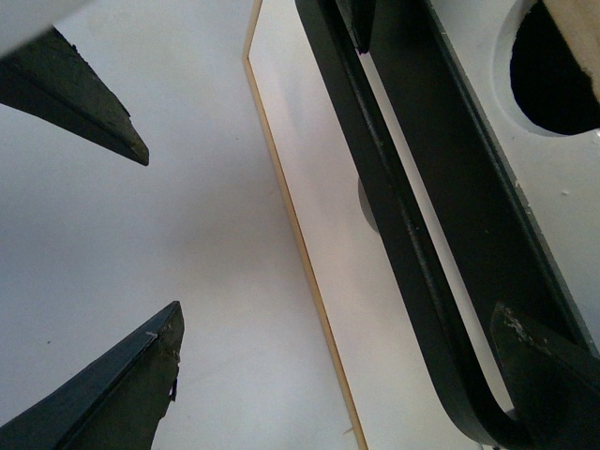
Q: Could you estimate how far the handle @ (413, 234) is from the camera?
A: Approx. 9.3 cm
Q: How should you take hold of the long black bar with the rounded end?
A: Grip across its long straight section.
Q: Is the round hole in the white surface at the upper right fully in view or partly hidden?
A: It is partly hidden by a tan piece crossing in front of it.
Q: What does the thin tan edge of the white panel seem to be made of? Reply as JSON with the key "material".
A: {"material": "wood"}
